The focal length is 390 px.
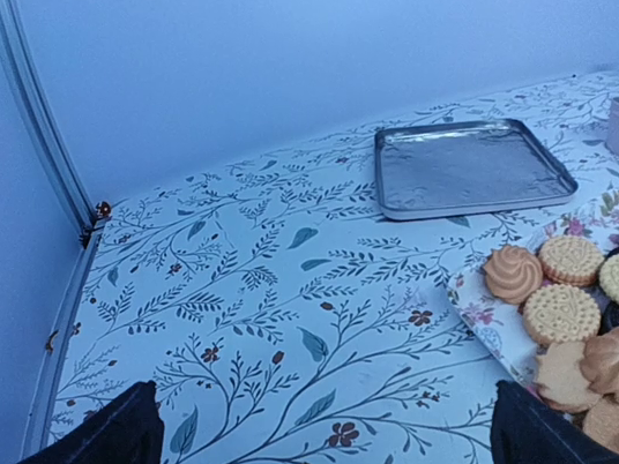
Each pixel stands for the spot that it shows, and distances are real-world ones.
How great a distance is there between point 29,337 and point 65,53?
34.1cm

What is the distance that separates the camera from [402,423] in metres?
0.18

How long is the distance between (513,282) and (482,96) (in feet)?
1.39

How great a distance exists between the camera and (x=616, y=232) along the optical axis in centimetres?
24.3

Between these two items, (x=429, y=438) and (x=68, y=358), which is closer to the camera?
(x=429, y=438)

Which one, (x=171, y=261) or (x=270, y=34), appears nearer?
(x=171, y=261)

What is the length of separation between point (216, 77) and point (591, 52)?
0.71 metres

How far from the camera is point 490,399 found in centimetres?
17.9

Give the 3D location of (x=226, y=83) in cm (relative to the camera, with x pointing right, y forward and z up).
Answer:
(-10.8, 47.7, 19.1)

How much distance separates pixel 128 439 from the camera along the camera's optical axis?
0.257 feet

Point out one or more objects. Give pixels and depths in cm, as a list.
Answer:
- cookies (589, 308): 18.7 cm

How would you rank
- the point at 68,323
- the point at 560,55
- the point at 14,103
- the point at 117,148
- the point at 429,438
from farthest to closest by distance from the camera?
1. the point at 560,55
2. the point at 117,148
3. the point at 14,103
4. the point at 68,323
5. the point at 429,438

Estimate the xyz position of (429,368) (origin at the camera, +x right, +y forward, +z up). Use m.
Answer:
(0.066, 0.206, -0.078)

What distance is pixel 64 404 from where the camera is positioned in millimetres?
226

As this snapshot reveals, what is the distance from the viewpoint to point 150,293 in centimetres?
31.5

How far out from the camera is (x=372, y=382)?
0.682 feet

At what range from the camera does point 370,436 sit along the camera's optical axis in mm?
181

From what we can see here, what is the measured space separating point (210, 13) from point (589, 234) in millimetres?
471
